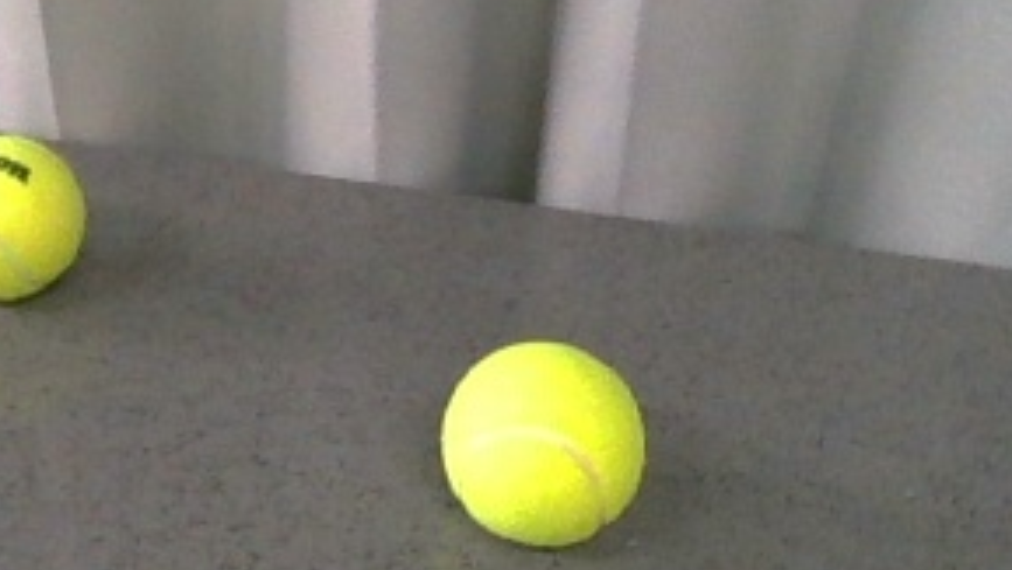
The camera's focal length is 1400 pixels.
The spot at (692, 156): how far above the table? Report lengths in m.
Relative to the table, the height of the spot at (692, 156) is 0.035 m.
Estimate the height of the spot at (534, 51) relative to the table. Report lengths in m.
The spot at (534, 51) is 0.069 m above the table.
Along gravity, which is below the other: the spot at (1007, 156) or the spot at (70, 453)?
The one that's lower is the spot at (70, 453).
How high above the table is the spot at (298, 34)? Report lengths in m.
Relative to the table, the height of the spot at (298, 34) is 0.072 m.
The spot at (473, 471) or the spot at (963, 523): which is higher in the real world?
Of the spot at (473, 471) and the spot at (963, 523), the spot at (473, 471) is higher.
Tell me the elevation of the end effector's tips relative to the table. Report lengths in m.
The tool tip's height over the table is 0.279 m.
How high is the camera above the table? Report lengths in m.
The lens's height over the table is 0.349 m.
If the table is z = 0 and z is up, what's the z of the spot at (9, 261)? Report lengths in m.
Measured up from the table, the spot at (9, 261) is at 0.033 m.
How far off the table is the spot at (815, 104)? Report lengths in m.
Measured up from the table, the spot at (815, 104) is at 0.060 m.
